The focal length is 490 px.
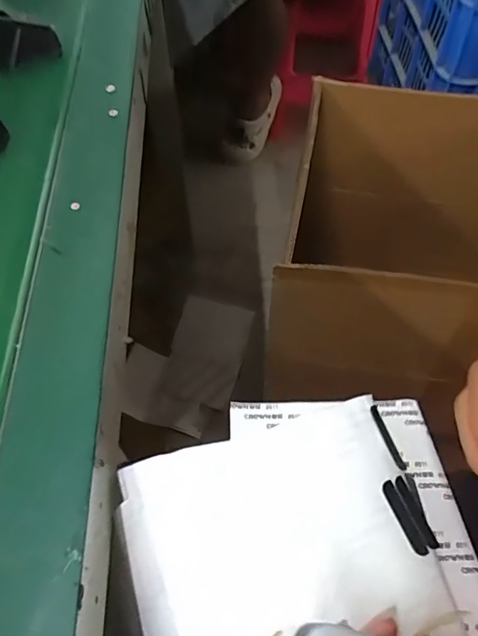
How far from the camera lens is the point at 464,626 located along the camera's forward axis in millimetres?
216

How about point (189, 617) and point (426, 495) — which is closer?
point (189, 617)

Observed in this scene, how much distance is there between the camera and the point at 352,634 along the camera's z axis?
152mm

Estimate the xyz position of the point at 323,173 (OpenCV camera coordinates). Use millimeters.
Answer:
(140, -235, 836)

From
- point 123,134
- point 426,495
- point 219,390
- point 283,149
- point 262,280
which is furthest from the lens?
point 283,149

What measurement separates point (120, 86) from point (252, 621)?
0.431 metres

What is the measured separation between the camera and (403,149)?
2.459 ft

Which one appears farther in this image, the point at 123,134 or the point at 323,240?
the point at 323,240

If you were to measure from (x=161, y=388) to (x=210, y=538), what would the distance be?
853 millimetres

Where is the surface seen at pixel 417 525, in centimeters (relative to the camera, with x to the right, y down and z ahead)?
(8.8, 10.3, 22.9)

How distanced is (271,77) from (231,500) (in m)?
1.391

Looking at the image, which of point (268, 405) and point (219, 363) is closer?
point (268, 405)

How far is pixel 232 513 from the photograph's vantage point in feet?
0.763

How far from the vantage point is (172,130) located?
96.1 cm

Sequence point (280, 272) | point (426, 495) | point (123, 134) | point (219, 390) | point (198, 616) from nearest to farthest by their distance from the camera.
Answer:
1. point (198, 616)
2. point (426, 495)
3. point (123, 134)
4. point (280, 272)
5. point (219, 390)

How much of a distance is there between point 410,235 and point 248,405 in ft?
2.346

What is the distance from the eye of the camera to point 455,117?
2.276 ft

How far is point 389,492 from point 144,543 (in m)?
0.131

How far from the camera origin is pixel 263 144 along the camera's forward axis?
1.507 m

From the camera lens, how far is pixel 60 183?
0.378 m

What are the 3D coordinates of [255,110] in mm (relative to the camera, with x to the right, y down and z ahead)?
(46, -577, 1449)

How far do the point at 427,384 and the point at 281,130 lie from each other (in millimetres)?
1095

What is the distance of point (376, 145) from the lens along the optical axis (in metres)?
0.762
